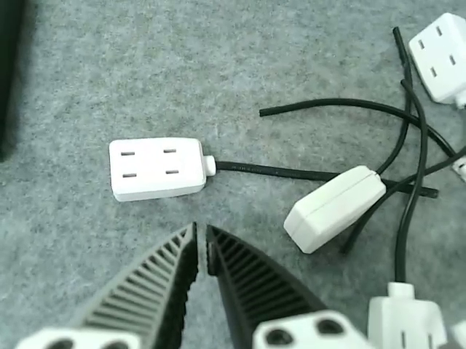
Camera distance of the angled white outlet near column 437, row 49? Roughly is fine. Say it as you would aloud.

Twenty centimetres

How long is the white plug near column 149, row 167? Roughly is fine. Say it as you would aloud.

Six centimetres

is the white plug near column 149, row 167 thinner than 4.4 centimetres across
Reply YES or NO.

YES

Find the depth of the white plug near column 149, row 167. Roughly is fine. Say it as you would aloud.

Seventeen centimetres

